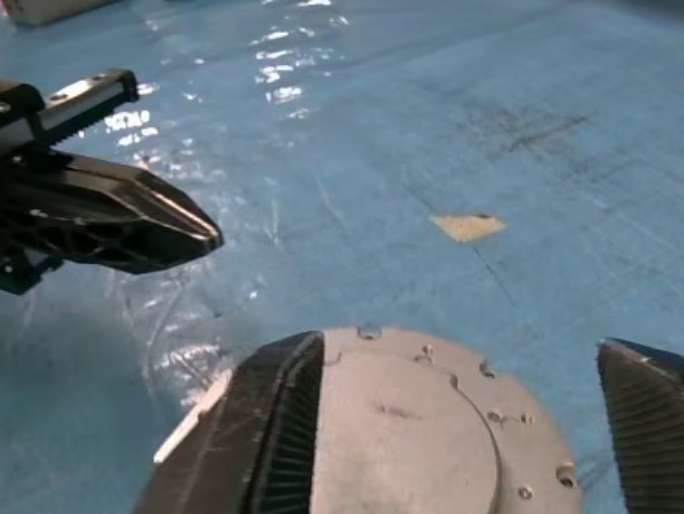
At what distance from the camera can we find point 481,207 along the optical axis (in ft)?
0.933

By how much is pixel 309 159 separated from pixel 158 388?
17.2cm

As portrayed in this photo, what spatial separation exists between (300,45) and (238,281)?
31.2 centimetres

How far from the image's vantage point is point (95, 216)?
173mm

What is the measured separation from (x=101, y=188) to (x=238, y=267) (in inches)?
4.24

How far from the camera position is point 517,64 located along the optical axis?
41.7 cm

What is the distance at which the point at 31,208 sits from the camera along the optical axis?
180 millimetres

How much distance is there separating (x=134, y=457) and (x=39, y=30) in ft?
2.193

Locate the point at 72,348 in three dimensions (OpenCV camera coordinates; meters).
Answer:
(-0.109, 0.038, 0.255)

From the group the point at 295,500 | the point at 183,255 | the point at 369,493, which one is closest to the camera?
the point at 295,500

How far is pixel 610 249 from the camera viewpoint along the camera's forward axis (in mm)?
243

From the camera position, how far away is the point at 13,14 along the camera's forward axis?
739 mm

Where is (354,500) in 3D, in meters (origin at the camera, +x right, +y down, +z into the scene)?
(0.003, 0.050, 0.123)

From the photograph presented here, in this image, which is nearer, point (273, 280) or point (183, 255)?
point (183, 255)

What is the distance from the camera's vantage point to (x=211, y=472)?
6.5 centimetres

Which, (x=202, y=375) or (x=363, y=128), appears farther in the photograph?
(x=363, y=128)

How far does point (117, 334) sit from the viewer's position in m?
0.257

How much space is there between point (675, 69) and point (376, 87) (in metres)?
0.190

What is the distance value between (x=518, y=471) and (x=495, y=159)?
0.217m

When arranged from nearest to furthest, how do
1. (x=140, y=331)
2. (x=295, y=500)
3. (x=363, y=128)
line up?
(x=295, y=500), (x=140, y=331), (x=363, y=128)

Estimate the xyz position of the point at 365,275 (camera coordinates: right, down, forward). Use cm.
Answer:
(1.0, 0.8, 25.9)

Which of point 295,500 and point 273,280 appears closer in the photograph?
point 295,500

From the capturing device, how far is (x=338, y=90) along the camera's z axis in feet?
1.420
